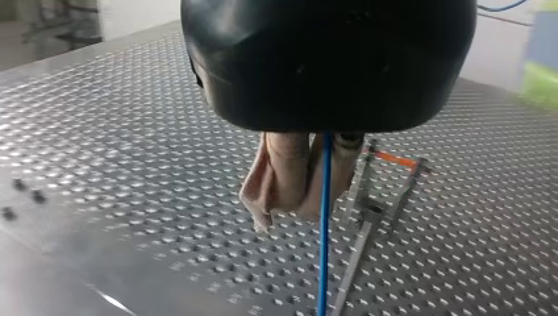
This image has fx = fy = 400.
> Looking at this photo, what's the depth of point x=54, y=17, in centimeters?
The z-distance from the camera to point x=54, y=17 is 211.2 cm.
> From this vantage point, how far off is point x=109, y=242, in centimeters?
Point x=109, y=242 is at a depth of 36.0 cm.
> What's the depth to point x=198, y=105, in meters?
From the lens, point x=198, y=105 is about 0.583 m away.
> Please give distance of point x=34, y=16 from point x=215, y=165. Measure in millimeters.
The distance from point x=34, y=16 to point x=215, y=165 is 2164 mm.
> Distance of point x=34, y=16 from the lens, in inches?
The distance from the camera to point x=34, y=16 is 81.9 in.
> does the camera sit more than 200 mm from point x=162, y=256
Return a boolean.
true
